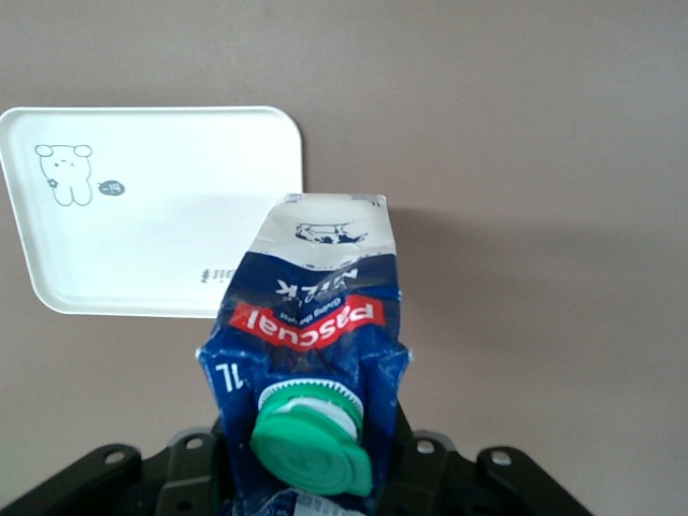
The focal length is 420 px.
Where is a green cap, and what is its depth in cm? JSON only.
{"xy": [309, 424], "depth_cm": 10.7}
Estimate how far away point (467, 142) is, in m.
0.401
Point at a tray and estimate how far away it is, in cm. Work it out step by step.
Location: (142, 204)
Opposite edges: (150, 108), (151, 315)
Size in the image = sqrt((151 - 150)^2 + (315 - 108)^2) = 207 px
Actual size ≈ 22.7 cm
Distance from the camera = focal length * actual size / size in the image = 420 * 22.7 / 207 = 46.1 cm
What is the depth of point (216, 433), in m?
0.124
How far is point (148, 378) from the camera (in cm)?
50.8
